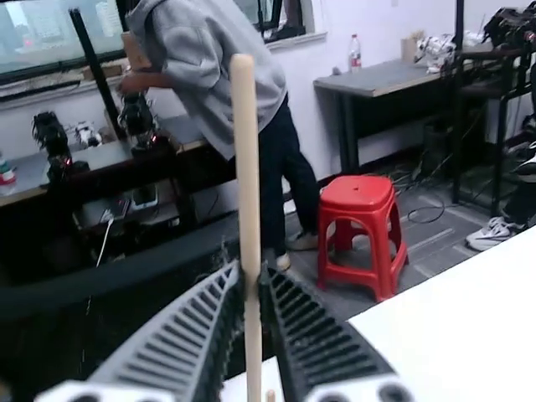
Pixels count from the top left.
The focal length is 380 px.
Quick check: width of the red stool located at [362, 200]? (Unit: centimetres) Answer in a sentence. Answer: The width of the red stool located at [362, 200] is 37.3 cm.
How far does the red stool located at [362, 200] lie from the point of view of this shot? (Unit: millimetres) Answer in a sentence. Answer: The distance between the lens and the red stool located at [362, 200] is 1539 mm.
